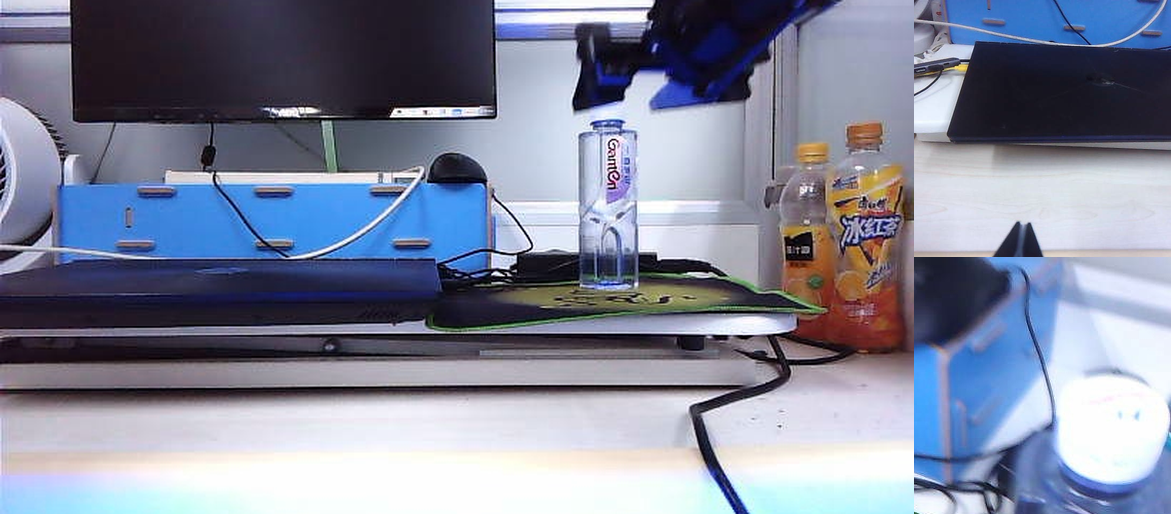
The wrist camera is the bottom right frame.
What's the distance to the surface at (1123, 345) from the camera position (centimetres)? 48
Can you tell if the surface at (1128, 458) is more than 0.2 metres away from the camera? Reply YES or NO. NO
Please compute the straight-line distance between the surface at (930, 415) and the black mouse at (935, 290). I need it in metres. 0.08
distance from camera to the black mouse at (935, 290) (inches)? 12
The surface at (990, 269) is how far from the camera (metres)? 0.35
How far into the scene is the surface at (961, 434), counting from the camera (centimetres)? 32
